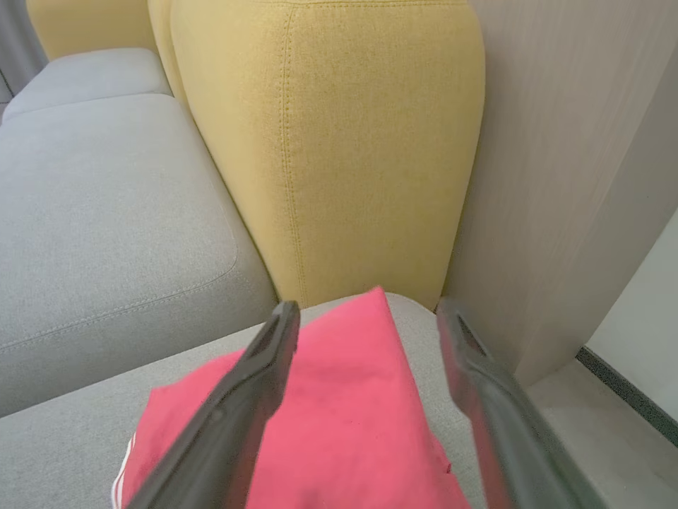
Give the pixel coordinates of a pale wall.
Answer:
(545, 176)

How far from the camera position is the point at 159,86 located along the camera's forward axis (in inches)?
53.32

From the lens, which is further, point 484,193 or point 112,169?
point 112,169

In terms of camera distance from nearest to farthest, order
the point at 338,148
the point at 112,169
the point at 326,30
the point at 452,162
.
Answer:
the point at 326,30
the point at 338,148
the point at 452,162
the point at 112,169

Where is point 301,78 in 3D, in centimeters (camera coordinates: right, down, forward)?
(-3.7, -17.3, 36.0)

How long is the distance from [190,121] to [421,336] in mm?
946

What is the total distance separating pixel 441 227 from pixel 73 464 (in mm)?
499

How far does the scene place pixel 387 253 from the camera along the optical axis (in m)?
0.513

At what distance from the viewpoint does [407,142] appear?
42.1 centimetres

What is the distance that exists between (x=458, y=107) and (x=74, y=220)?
63.1 centimetres

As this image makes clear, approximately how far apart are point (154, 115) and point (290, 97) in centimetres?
89.9

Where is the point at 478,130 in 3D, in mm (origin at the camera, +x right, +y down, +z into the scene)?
(181, -161, 452)

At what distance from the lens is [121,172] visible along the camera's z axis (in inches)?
29.83

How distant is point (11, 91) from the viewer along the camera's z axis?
2771 millimetres

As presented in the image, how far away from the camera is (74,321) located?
45.9cm

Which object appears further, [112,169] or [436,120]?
[112,169]

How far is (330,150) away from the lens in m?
0.399

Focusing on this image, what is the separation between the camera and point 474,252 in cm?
59.6
